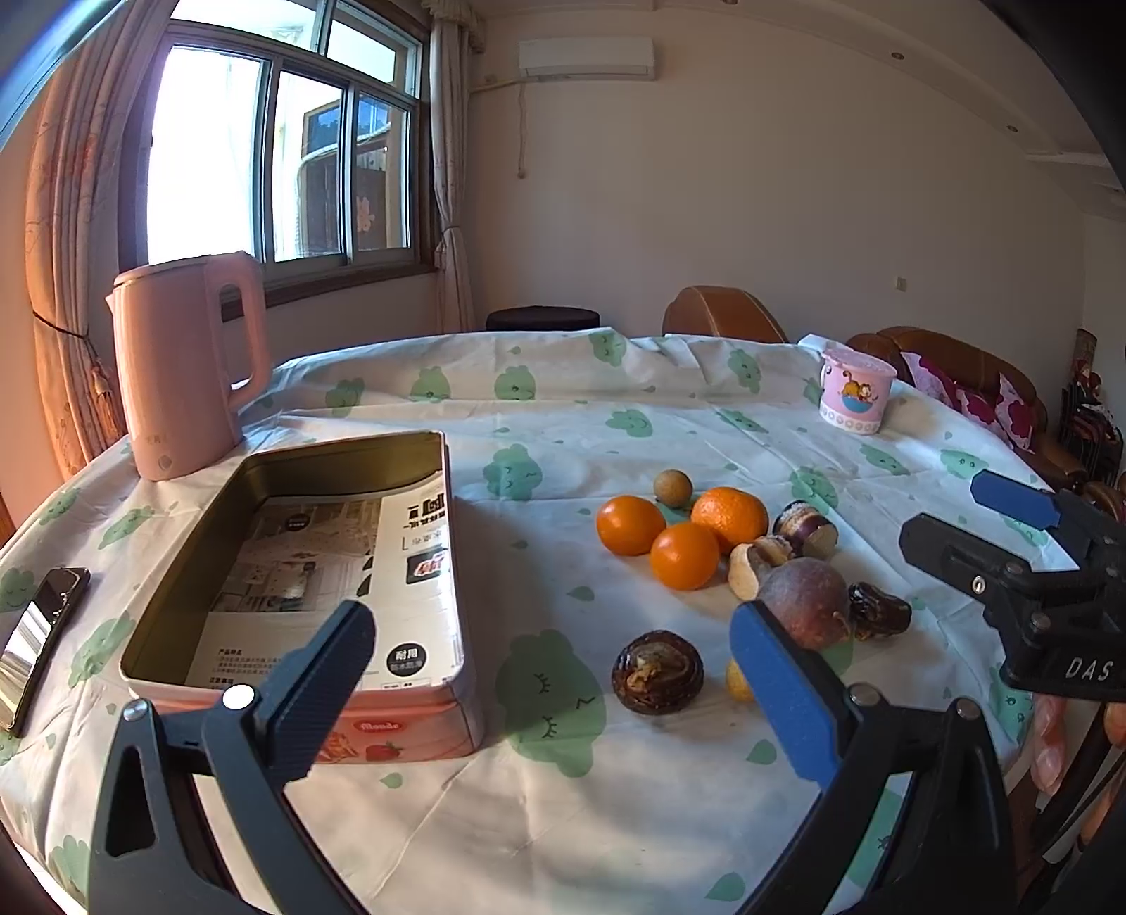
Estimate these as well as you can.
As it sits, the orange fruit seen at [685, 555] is 2.8 centimeters tall.
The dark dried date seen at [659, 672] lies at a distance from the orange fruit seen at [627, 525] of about 9.5 centimeters.
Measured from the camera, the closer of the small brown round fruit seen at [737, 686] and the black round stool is the small brown round fruit.
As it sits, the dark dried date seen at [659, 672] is 2.2 centimeters tall.
